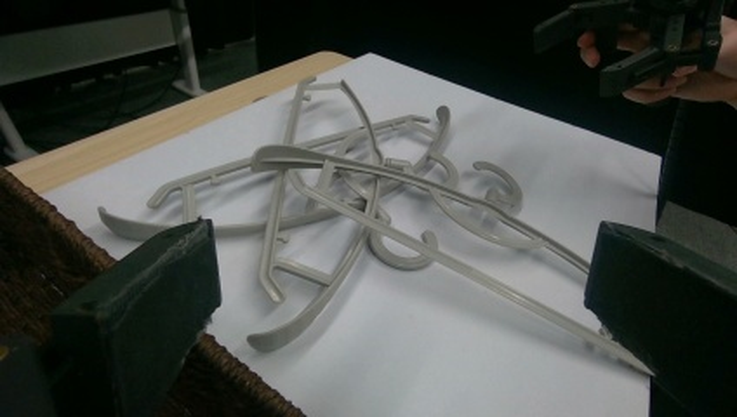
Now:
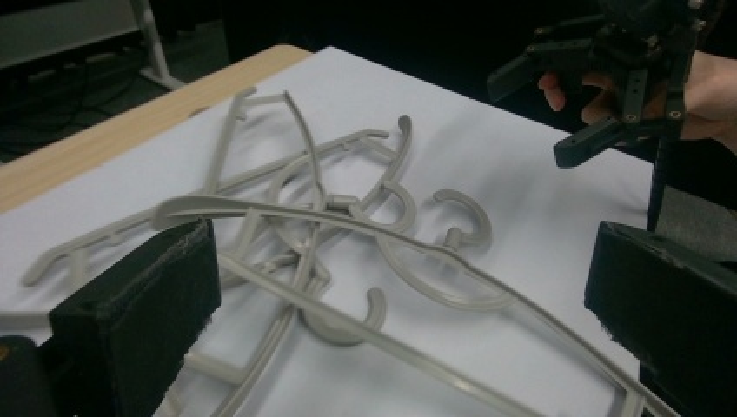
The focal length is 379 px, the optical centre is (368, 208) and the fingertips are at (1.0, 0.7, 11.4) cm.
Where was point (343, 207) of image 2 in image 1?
[399, 168]
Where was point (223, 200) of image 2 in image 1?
[306, 152]
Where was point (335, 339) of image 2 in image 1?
[398, 265]
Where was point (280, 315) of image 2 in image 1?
[352, 246]
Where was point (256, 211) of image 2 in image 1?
[331, 163]
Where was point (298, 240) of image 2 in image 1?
[364, 190]
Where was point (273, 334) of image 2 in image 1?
[350, 256]
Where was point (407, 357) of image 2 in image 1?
[463, 270]
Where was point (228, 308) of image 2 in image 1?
[308, 238]
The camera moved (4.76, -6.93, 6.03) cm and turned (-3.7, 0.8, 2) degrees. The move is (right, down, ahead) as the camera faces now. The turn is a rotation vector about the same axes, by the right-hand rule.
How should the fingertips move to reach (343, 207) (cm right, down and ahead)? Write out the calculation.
Match in image 1: (399, 168)
Lens distortion: small
With the camera's turn undone = (399, 168) rotated by (3.7, -0.8, -2) degrees = (392, 142)
Disparity in y = 142 - 207 = -65 px
Pixels from centre = 142 - 208 = -66 px
Depth = (focal length * move down - pixels from centre * move ahead) / disparity = (379 * (-6.93) - (-66) * 6.03) / (-65) = (-2626.47 - (-397.98)) / (-65) = -2228.49 / (-65) = 34.3 cm
Right of the camera = (x - centre x) * depth / focal length = (343 - 368) * 34.3 / 379 = -2.3 cm
Down from the camera = (y - centre y) * depth / focal length = (207 - 208) * 34.3 / 379 = -0.1 cm
Offset = (right, down, depth) - fingertips = (-2.3, -0.1, 34.3) - (1.0, 0.7, 11.4) = (-3.3, -0.8, 22.9) cm
Is that point where the fingertips would close? no
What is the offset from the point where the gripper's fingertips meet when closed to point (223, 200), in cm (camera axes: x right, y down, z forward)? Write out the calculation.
Match in image 1: (306, 152)
Lens distortion: small
With the camera's turn undone = (306, 152) rotated by (3.7, -0.8, -2) degrees = (297, 129)
Disparity in x = 297 - 223 = 74 px
Pixels from centre = 297 - 368 = -71 px
Depth = (focal length * move right - pixels from centre * move ahead) / disparity = (379 * 4.76 - (-71) * 6.03) / 74 = (1804.04 - (-428.13)) / 74 = 2232.17 / 74 = 30.2 cm
Right of the camera = (x - centre x) * depth / focal length = (223 - 368) * 30.2 / 379 = -11.6 cm
Down from the camera = (y - centre y) * depth / focal length = (200 - 208) * 30.2 / 379 = -0.6 cm
Offset = (right, down, depth) - fingertips = (-11.6, -0.6, 30.2) - (1.0, 0.7, 11.4) = (-12.6, -1.3, 18.8) cm
Is that point where the fingertips would close? no
